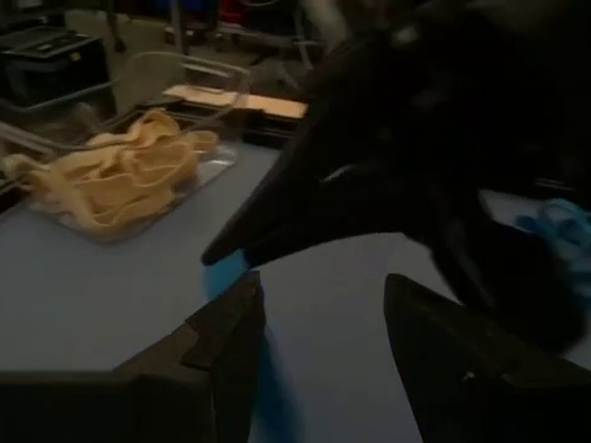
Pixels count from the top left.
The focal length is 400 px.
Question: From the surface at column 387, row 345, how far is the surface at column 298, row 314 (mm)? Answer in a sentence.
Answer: The distance is about 72 millimetres.

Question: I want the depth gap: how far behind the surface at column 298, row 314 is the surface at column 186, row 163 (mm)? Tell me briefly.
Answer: 119 millimetres, approximately.

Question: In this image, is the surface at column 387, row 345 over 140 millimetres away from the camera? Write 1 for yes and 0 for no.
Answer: 1

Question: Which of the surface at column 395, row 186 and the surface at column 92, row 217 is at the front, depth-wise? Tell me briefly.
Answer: The surface at column 395, row 186, I think.

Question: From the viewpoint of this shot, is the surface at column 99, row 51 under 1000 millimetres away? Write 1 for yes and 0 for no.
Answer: 0

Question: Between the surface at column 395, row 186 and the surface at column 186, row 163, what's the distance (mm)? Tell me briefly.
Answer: Approximately 355 millimetres.

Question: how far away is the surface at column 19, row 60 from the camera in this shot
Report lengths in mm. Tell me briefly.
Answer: Looks like 1814 millimetres.

